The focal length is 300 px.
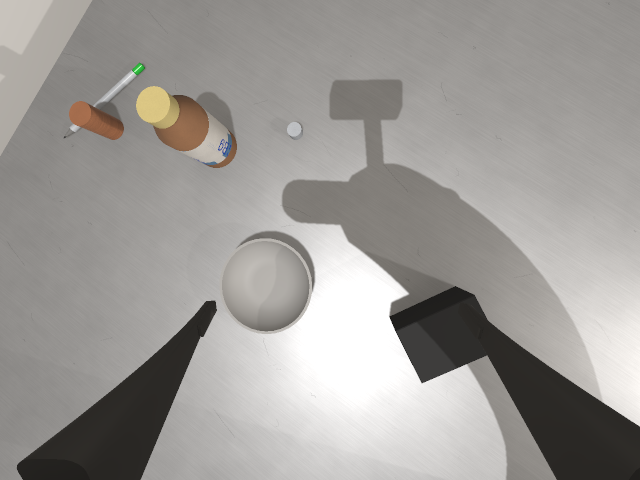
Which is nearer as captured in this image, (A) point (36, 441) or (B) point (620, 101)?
(B) point (620, 101)

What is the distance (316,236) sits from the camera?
34.3 cm

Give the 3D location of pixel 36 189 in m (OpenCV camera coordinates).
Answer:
(-0.367, -0.065, 0.388)

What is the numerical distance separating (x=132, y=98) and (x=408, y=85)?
0.33 metres

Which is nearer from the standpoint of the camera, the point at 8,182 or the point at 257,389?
the point at 257,389

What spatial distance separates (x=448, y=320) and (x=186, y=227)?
306 millimetres

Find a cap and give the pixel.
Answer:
(295,130)

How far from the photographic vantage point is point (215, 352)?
0.36 metres

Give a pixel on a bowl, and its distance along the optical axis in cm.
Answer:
(265,286), 34.6 cm

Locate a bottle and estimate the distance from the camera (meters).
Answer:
[187, 127], 0.267 meters

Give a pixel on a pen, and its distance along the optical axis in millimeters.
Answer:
(112, 93), 368 millimeters

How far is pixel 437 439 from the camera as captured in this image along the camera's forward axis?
32.6cm

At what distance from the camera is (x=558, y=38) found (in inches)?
12.29

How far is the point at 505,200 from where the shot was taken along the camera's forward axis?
12.52 inches

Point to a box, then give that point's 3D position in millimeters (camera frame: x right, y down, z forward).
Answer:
(438, 334), at (108, 86, 273)

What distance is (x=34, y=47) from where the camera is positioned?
452mm

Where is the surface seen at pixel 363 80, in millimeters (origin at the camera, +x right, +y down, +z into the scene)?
(49, -179, 337)

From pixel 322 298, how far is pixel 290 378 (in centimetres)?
10.0

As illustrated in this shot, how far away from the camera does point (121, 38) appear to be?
0.37 meters

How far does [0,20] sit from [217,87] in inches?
13.13

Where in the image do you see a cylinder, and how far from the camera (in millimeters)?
(95,120), 334 millimeters

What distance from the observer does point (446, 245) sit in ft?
1.07
